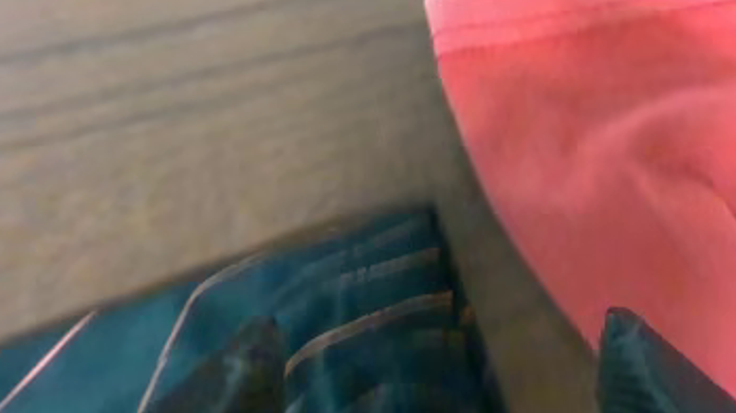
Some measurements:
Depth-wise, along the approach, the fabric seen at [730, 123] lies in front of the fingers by 7.4 centimeters.
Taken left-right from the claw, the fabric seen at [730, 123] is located 6.9 centimeters to the right.
